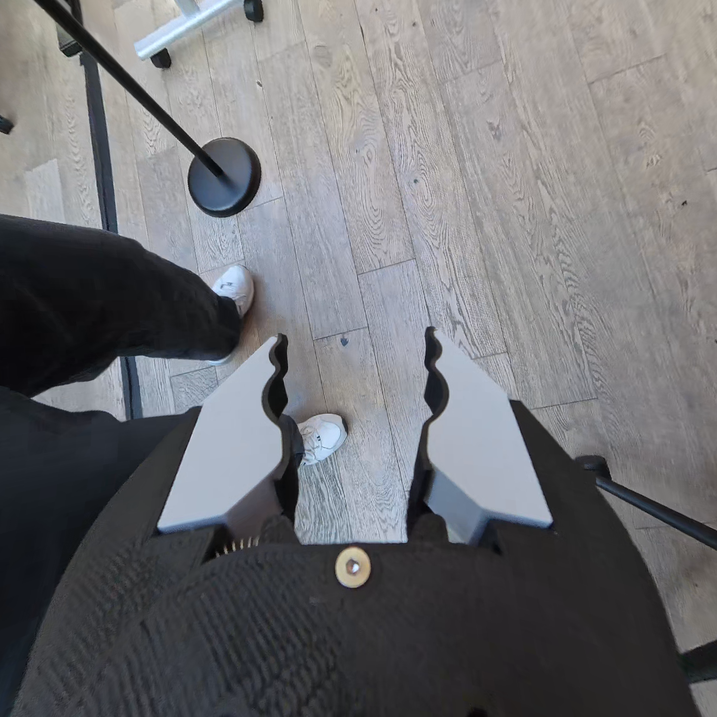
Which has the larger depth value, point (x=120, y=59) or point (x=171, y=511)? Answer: point (x=120, y=59)
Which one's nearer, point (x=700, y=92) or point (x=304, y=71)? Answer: point (x=700, y=92)
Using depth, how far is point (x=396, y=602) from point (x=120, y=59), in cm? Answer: 171.9
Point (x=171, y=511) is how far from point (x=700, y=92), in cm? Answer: 121.9
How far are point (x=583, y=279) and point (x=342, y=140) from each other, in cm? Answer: 75.2
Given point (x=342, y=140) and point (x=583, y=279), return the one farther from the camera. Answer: point (x=342, y=140)
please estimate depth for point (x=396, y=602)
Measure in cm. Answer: 4.6
